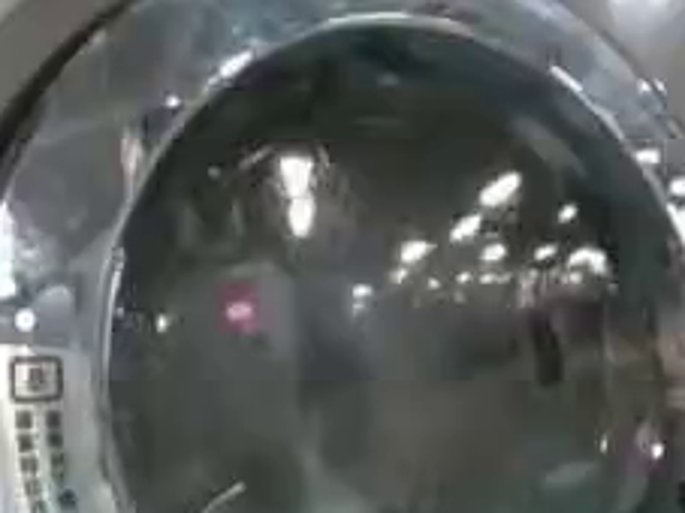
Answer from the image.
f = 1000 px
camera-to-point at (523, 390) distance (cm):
65.7
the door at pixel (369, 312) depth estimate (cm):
64.5
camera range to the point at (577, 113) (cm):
64.3
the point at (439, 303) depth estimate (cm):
65.4
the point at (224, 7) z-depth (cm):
57.6
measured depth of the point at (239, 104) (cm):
60.1
